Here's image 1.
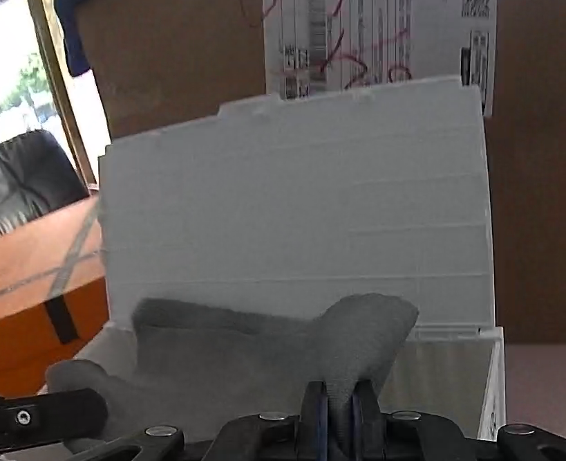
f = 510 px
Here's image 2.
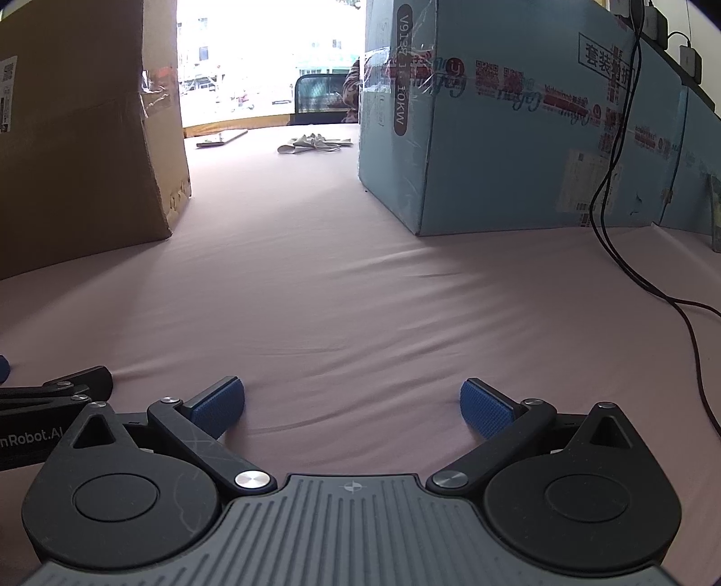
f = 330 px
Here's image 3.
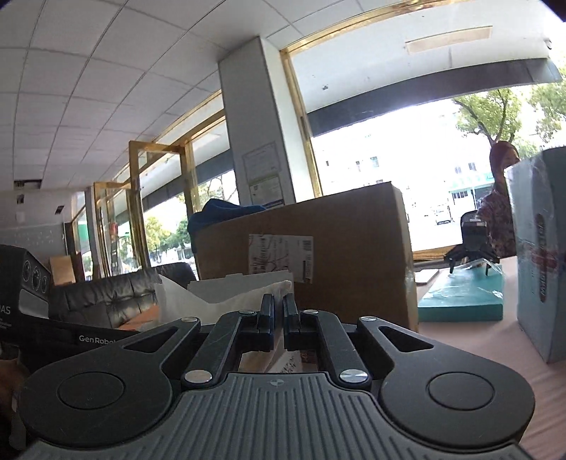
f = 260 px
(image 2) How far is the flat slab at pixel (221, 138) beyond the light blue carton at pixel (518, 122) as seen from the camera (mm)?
~432 mm

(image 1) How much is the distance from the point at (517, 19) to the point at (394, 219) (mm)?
~126 mm

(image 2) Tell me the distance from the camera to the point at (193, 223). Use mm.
~313 mm

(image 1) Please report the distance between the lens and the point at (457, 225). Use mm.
~193 mm

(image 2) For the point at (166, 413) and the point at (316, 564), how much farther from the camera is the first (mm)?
~42 mm

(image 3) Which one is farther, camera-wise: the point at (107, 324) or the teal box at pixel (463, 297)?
The point at (107, 324)

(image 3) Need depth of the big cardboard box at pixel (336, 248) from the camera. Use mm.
~395 mm

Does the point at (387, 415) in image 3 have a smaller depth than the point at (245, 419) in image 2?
Yes

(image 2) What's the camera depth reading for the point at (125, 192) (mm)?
~241 mm

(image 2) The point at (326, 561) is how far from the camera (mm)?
~38 mm

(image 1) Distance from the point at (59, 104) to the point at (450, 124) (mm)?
~2945 mm

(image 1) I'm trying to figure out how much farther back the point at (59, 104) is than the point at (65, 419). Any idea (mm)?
~2540 mm

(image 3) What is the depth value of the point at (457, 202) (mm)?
~2900 mm

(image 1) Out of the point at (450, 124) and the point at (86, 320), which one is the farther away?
The point at (86, 320)

